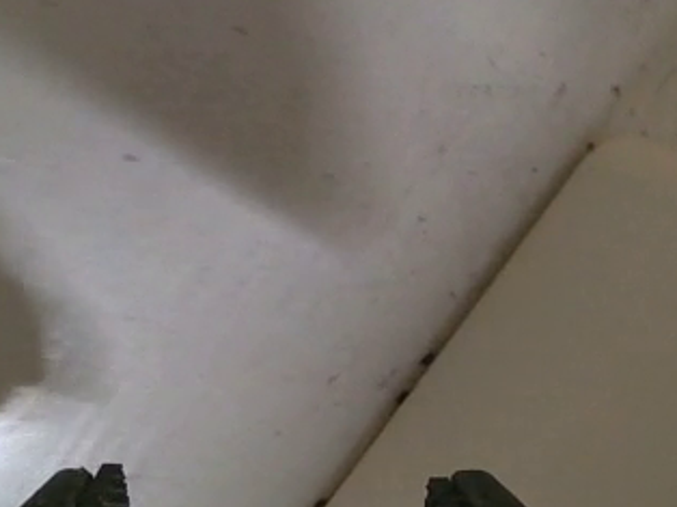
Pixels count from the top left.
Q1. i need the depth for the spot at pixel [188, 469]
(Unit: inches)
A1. 4.9 in

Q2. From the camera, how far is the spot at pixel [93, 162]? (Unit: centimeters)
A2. 8.9 cm

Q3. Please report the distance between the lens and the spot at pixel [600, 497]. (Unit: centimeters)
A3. 11.1 cm

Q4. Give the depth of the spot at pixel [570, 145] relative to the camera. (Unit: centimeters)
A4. 14.0 cm

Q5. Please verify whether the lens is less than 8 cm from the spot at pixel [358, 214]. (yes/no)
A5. No

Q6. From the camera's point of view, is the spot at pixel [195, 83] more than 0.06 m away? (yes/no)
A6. Yes

